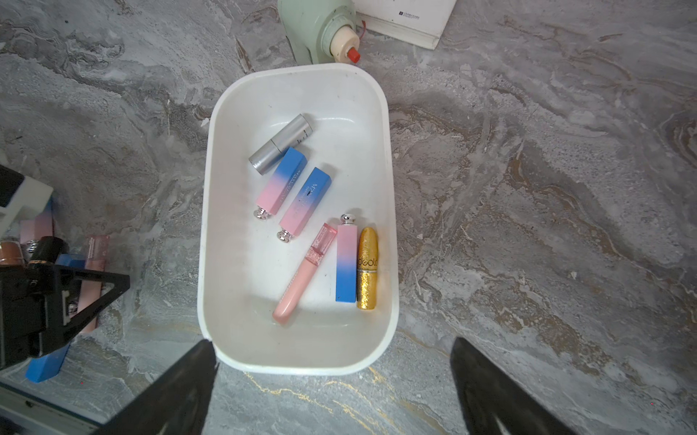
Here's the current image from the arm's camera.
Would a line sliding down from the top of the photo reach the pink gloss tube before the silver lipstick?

no

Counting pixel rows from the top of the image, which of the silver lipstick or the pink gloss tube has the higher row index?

the pink gloss tube

